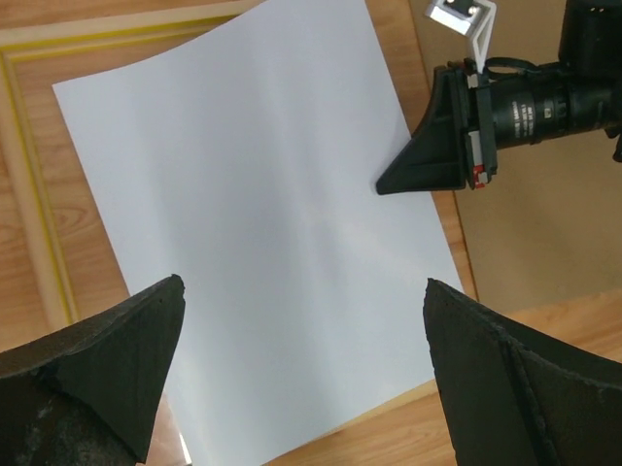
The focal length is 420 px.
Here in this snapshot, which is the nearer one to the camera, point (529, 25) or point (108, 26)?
point (108, 26)

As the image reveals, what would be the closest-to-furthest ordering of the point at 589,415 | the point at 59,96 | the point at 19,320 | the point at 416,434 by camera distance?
1. the point at 589,415
2. the point at 19,320
3. the point at 59,96
4. the point at 416,434

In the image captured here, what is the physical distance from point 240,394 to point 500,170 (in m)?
0.374

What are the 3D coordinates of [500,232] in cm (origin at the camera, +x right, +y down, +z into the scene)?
(21.4, 0.0, 47.8)

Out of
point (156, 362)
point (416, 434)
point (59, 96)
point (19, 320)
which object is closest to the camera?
point (156, 362)

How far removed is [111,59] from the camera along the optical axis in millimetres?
406

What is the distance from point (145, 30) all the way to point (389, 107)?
0.265m

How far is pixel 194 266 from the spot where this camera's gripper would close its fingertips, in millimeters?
276

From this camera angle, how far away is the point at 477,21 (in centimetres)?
31.7

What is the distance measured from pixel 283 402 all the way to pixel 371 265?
164 millimetres

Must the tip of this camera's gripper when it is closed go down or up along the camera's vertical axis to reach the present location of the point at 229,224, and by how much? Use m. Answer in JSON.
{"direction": "up", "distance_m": 0.027}

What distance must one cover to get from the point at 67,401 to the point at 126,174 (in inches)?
14.10

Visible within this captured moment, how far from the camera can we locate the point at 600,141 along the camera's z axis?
498 mm

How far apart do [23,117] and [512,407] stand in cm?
44.8

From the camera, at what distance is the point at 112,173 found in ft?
1.293

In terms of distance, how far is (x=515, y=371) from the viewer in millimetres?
85

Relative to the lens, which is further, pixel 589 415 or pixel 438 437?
pixel 438 437

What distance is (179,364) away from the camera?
0.388 m

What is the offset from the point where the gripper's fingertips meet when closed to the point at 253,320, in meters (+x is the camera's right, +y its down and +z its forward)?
(-0.053, 0.067, 0.260)

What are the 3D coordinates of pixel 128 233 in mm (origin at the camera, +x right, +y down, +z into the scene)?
(-171, 1, 391)

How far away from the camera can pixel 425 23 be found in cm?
49.3

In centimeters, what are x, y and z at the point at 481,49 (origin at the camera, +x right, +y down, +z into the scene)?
(12.9, -14.0, 31.9)

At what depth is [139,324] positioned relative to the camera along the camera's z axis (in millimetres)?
107

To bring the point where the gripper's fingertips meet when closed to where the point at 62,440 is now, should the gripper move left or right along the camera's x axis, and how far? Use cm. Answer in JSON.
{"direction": "left", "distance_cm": 4.1}

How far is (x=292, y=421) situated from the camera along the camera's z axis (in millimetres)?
406

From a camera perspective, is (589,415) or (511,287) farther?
(511,287)

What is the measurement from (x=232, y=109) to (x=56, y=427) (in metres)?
0.394
